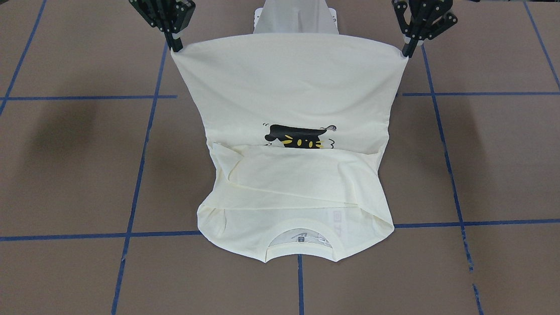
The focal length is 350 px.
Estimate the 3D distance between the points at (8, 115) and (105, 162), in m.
0.313
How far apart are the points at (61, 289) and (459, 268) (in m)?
0.886
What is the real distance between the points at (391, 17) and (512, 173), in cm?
63.0
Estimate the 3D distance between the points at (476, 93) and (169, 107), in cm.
88.2
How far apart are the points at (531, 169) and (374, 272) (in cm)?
51.9
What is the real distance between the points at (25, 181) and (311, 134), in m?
0.711
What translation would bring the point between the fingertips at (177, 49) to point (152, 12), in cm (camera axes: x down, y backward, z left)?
-4.1, 6.3, 1.8
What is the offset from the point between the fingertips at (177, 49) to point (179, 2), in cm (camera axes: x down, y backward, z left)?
-4.9, 8.4, -3.8
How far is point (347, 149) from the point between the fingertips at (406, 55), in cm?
28.3
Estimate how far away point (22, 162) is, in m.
0.863
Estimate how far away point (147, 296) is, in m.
0.752
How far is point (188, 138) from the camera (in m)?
0.918
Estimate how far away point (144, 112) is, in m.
0.941
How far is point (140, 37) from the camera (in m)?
1.063
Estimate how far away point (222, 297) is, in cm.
75.8
